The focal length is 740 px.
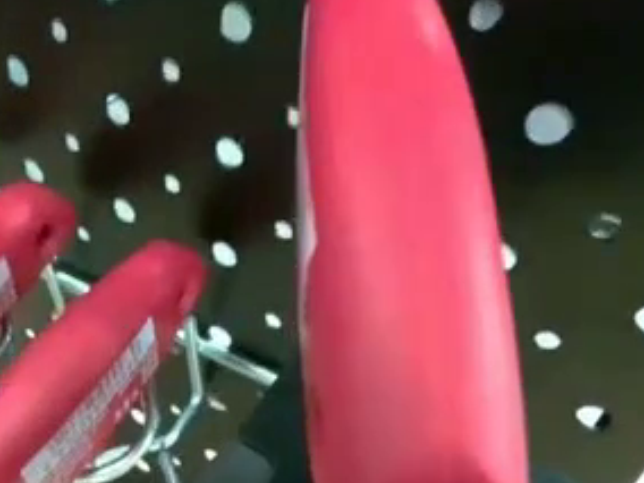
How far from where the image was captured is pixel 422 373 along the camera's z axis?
0.054 m

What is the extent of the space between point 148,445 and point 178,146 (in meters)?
0.090

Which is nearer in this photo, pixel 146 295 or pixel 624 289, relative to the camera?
pixel 624 289

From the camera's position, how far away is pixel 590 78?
9.7cm

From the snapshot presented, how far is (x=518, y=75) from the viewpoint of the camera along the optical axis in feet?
0.331

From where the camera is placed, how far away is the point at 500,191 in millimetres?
112

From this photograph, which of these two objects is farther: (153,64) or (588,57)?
(153,64)

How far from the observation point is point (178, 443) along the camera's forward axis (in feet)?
0.628

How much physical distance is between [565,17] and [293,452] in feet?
0.208

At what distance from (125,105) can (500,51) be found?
0.070 m

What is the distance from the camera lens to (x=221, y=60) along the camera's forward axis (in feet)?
0.393

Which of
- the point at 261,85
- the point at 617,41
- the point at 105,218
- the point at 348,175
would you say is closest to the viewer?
the point at 348,175

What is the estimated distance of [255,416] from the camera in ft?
0.258

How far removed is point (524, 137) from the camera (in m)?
0.105

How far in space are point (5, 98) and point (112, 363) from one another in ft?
0.209

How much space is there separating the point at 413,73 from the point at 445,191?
1.3 centimetres

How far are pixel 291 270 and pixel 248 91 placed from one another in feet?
0.123

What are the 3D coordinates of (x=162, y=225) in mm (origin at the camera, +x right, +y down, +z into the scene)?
(-34, -3, 151)

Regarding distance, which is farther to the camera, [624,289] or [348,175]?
[624,289]

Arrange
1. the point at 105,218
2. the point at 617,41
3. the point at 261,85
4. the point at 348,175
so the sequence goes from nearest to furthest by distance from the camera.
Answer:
the point at 348,175 → the point at 617,41 → the point at 261,85 → the point at 105,218

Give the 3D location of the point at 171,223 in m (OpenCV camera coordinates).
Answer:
(-0.031, -0.004, 0.149)

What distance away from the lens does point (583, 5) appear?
0.092 meters

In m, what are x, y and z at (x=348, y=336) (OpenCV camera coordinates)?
(0.002, 0.007, 0.057)
